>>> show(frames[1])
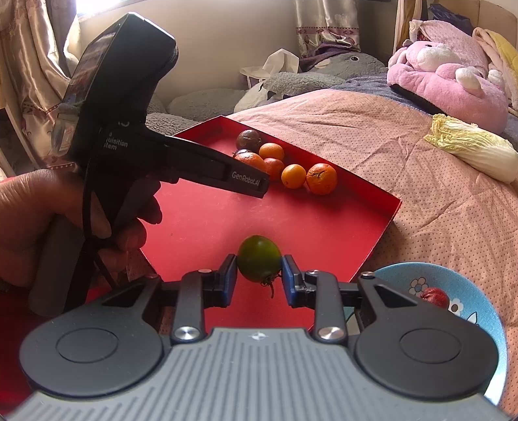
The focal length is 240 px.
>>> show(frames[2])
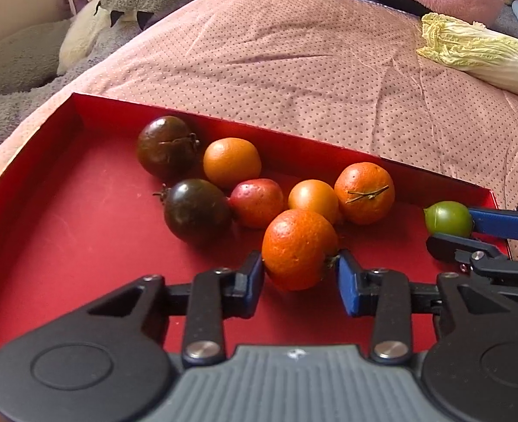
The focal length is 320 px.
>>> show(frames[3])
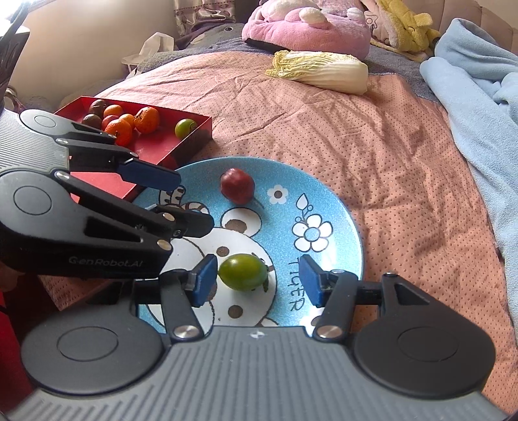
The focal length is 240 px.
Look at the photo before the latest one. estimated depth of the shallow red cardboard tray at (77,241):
18 centimetres
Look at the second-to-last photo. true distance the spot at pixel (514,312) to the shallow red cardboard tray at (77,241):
21 centimetres
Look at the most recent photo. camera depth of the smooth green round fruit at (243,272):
16 centimetres
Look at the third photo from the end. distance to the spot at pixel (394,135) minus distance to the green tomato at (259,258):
25 centimetres
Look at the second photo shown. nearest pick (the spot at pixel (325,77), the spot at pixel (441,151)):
the spot at pixel (441,151)
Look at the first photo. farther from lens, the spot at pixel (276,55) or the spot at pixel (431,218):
the spot at pixel (276,55)
